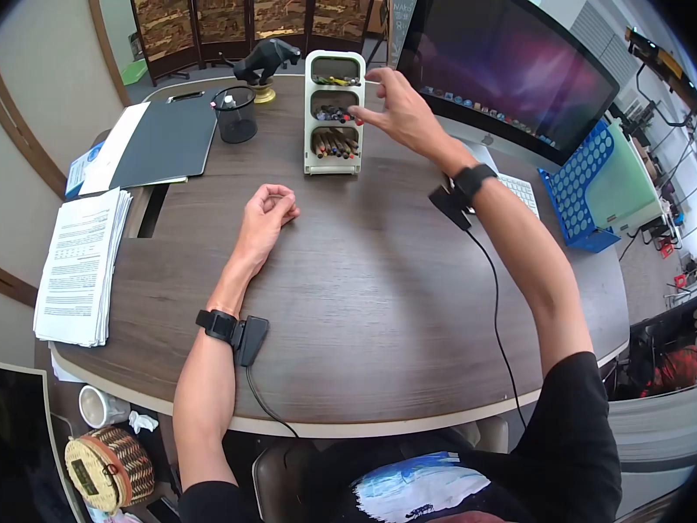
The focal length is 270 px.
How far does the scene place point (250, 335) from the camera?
0.324 metres

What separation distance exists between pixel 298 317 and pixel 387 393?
0.585 ft

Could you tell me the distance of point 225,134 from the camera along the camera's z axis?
49.2cm

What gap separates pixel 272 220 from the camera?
0.358 m

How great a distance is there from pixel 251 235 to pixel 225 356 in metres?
0.166

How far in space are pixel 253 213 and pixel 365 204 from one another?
0.757 ft

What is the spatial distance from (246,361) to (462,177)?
0.367m

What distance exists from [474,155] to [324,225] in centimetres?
46.9

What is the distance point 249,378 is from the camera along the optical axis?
324 mm

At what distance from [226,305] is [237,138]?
378 millimetres

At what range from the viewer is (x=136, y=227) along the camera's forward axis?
0.419m

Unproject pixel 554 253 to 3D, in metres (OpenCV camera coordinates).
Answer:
(0.235, -0.010, 0.237)

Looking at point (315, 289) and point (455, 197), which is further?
point (315, 289)

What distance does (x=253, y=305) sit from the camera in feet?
1.199

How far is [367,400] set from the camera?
1.167ft

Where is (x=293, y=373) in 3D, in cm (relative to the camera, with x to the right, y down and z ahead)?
(-7.5, 15.6, 34.3)

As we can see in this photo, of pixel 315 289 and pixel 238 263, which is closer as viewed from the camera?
pixel 238 263

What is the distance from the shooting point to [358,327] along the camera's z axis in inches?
15.16

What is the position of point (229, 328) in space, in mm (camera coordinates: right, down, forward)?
(-151, 85, 310)

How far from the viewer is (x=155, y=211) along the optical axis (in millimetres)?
465
